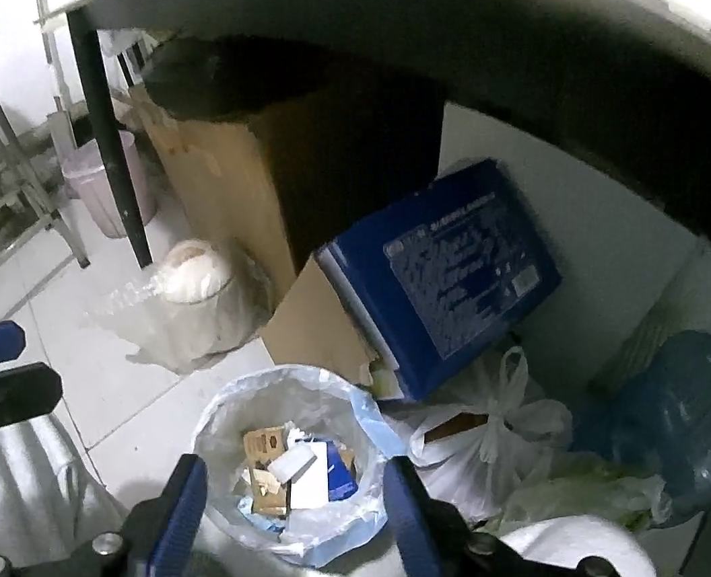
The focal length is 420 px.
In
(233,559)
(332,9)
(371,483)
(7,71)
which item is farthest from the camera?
(7,71)

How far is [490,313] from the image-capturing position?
43.9cm

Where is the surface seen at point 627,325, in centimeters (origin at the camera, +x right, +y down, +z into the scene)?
(37.9, 3.3, 48.2)

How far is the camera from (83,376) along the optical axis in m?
0.783

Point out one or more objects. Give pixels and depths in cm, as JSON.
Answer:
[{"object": "bin", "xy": [293, 477], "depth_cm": 49.6}]

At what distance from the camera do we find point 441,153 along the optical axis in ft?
1.833

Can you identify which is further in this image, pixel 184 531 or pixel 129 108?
pixel 129 108

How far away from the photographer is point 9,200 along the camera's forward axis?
3.600 ft

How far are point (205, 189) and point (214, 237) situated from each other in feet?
0.622

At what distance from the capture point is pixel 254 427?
1.762ft

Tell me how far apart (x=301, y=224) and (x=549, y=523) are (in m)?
0.528

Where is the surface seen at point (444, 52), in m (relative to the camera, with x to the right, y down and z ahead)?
(0.034, -0.084, 0.127)

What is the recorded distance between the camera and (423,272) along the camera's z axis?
41.7 cm

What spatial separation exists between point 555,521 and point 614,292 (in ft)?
1.125

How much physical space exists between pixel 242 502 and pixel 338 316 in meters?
0.293

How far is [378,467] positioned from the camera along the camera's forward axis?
1.370 feet

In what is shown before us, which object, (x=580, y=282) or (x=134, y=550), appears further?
(x=580, y=282)

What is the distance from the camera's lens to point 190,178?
73.8cm
